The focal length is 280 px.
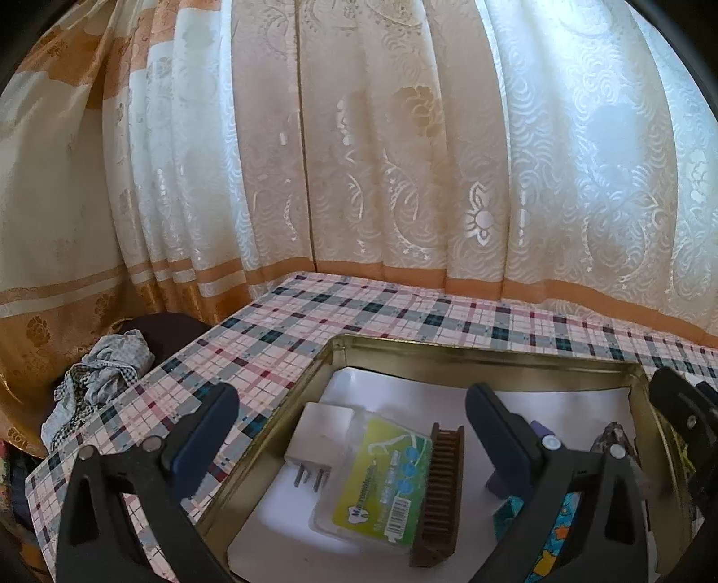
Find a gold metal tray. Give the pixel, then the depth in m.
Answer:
[448,352], 0.202 m

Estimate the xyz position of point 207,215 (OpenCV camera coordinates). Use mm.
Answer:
(-299, -190, 494)

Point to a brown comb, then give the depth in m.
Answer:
(442, 484), 0.132 m

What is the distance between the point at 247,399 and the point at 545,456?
23.8 cm

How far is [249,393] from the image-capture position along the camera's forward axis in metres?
0.241

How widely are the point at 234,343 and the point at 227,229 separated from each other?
30.7 centimetres

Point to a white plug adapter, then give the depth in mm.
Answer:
[321, 432], 165 mm

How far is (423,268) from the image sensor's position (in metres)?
0.392

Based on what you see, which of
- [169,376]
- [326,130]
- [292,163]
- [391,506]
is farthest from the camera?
[292,163]

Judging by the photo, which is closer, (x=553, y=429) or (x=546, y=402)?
(x=553, y=429)

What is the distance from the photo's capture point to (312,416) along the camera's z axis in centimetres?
17.7

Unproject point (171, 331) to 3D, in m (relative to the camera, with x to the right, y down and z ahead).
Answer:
(-0.504, 0.067, 0.649)

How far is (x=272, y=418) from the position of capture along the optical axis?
15.5 centimetres

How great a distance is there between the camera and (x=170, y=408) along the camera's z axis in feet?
0.717

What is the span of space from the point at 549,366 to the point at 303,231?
0.409 meters

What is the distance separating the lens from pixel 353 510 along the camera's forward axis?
0.340ft

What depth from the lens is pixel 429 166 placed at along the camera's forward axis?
1.045 feet

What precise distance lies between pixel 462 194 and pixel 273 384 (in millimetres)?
308

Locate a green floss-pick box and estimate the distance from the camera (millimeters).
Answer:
(382, 484), 120 millimeters

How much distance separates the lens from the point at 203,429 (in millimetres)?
73

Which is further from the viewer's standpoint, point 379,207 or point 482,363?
point 379,207

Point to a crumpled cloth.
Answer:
(98, 383)
